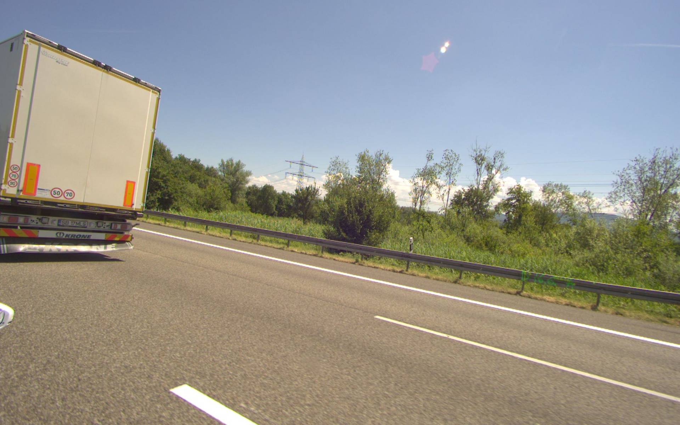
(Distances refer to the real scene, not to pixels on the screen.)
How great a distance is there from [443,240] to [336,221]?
11195 millimetres

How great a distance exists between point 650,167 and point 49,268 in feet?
123

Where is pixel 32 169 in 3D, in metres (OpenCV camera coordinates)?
(-4.89, -0.80, 5.54)

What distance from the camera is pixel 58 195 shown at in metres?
5.88

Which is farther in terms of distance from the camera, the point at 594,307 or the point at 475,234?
the point at 475,234

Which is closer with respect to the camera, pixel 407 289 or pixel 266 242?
pixel 407 289

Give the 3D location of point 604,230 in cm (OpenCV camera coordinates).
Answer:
(2023, 60, 2686)

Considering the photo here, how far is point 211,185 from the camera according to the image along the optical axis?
63.7 m

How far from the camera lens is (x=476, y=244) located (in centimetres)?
2636

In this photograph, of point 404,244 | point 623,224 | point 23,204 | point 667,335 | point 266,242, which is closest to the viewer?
point 23,204

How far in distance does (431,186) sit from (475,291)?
106 feet

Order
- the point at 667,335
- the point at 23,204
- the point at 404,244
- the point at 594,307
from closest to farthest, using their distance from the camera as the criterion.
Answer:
the point at 23,204, the point at 667,335, the point at 594,307, the point at 404,244

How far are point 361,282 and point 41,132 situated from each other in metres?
7.42

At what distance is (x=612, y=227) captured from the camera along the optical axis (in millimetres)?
24484

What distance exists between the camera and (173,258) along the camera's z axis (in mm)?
9538

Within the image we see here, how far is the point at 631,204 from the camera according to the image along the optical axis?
29.0m

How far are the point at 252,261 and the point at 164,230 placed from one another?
971cm

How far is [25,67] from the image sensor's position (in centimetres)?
593

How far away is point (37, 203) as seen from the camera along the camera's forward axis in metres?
5.66

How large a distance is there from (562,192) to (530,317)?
3990cm

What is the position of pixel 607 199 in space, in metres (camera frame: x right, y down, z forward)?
(22.08, -1.76, 28.98)

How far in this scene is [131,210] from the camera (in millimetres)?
6962
